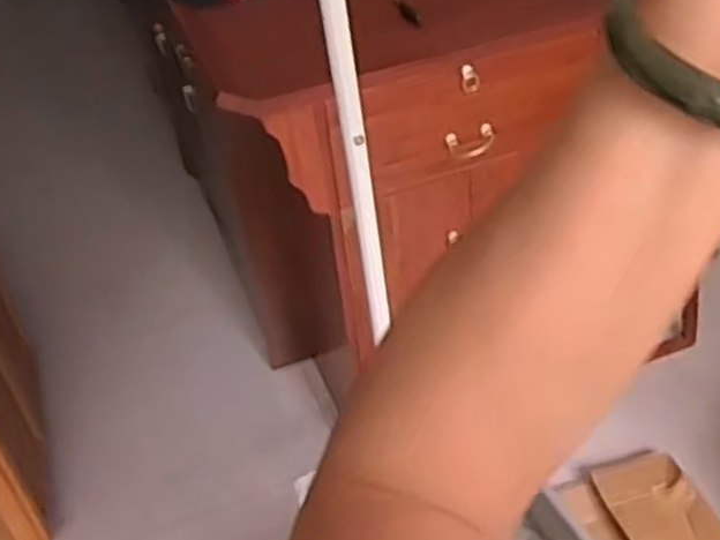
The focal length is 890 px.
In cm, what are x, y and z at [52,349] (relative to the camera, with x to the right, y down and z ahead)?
(-70.1, 18.4, 211.0)

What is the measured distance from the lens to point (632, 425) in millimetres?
1846

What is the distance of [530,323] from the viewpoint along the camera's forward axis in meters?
0.272

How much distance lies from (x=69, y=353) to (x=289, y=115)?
1.040 meters

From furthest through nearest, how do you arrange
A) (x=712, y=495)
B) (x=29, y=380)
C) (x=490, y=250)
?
(x=29, y=380) > (x=712, y=495) > (x=490, y=250)

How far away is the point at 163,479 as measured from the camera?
6.426 ft

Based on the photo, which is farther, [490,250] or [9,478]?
[9,478]

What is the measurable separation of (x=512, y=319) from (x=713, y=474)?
5.501ft

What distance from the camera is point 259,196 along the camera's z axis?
176.7cm

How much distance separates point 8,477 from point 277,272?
61.5 cm

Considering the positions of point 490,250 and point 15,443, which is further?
point 15,443

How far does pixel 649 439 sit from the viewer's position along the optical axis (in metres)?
1.836

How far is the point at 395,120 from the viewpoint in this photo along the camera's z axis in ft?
4.886

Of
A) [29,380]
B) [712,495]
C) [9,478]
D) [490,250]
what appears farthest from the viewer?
[29,380]

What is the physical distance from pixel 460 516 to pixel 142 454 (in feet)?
5.749

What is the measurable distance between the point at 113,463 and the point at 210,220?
34.67 inches

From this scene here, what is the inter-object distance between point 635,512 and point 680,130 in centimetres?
161.4

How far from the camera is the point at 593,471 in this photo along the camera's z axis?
1.807 meters

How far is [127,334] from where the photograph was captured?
221.4cm

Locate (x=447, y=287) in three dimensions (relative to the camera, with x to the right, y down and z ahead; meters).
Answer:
(0.029, 0.006, 0.285)

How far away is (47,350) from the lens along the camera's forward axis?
2110mm

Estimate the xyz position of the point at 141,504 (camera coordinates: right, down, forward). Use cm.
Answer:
(-45.3, 49.5, 190.1)

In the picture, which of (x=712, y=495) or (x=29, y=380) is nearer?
(x=712, y=495)
